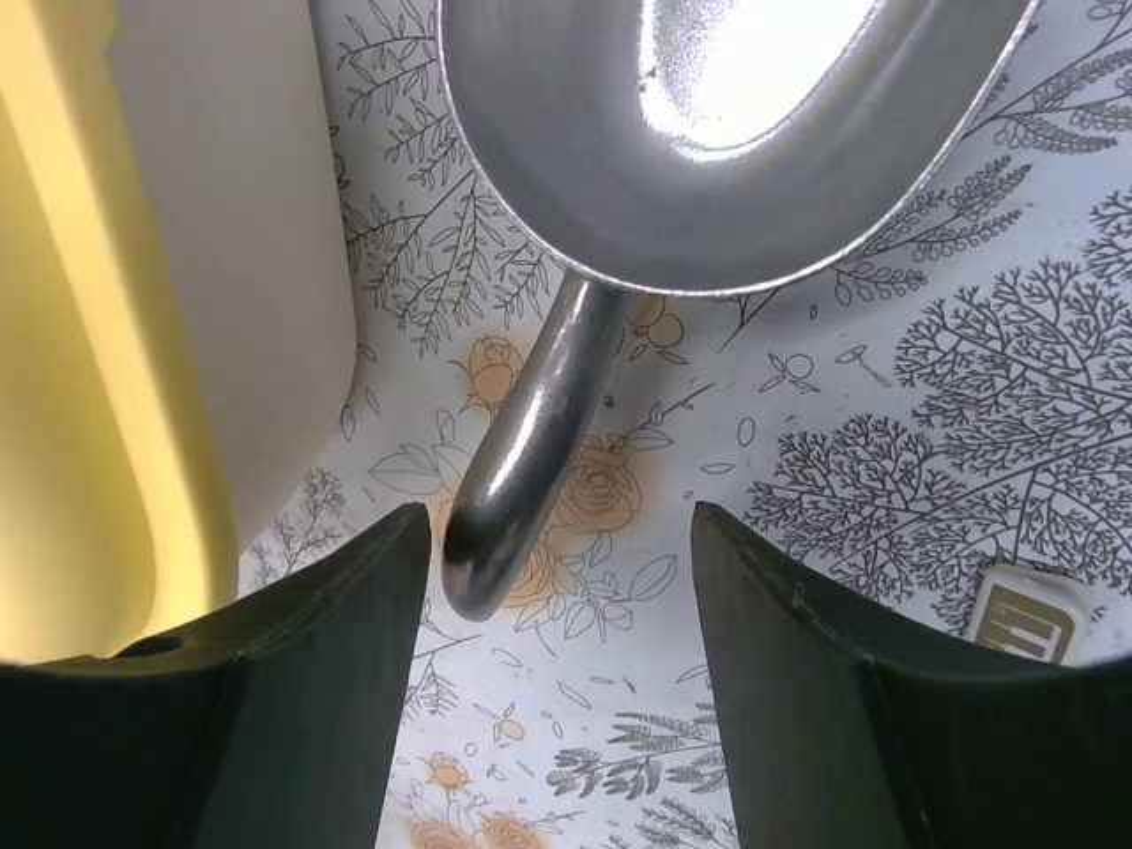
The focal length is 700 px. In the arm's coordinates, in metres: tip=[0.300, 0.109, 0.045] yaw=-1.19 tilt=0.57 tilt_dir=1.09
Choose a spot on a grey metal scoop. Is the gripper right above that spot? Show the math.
Grey metal scoop: pixel (708, 144)
Going straight down, the gripper lands at: (614, 453)
Offset right in the image ≈ 0.019 m
Offset up in the image ≈ 0.074 m
Image right, in the arm's axes = (cos(yaw), sin(yaw)) = (cos(-1.19), sin(-1.19)) = (0.372, -0.928)
Image up, in the arm's axes = (-sin(yaw), cos(yaw)) = (0.928, 0.372)
Move = offset right × image right + offset up × image up = 0.019 × (0.372, -0.928) + 0.074 × (0.928, 0.372) = (0.076, 0.010) m
Target = tip + move = (0.300, 0.109) + (0.076, 0.010) = (0.376, 0.119) m
Distance to move = √(0.076² + 0.010²) = 0.077 m
Lined up (within 0.02 m)? 0.077 ≥ 0.02, so no
